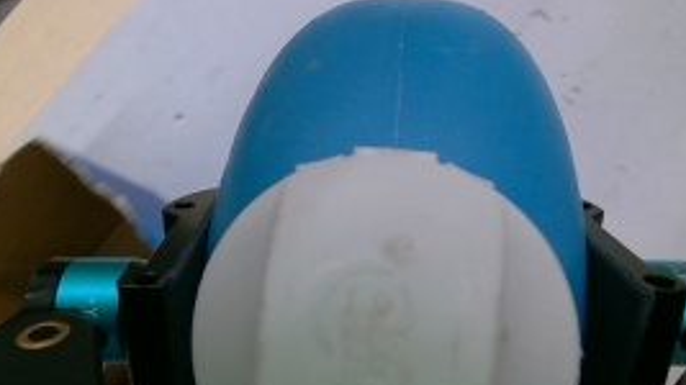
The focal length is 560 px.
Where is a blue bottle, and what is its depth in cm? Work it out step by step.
Location: (399, 78)
Opposite edges: (211, 260), (584, 260)
Apparent span = 584 - 211 = 373 px
Real span ~ 5.4 cm
Distance from the camera = focal length * real span / apparent span = 560 * 5.4 / 373 = 8.1 cm
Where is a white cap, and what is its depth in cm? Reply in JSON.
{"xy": [386, 334], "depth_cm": 5.8}
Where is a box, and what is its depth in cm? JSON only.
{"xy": [21, 229], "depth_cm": 32.0}
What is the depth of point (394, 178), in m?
0.068
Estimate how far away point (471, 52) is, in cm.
8.6
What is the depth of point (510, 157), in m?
0.078
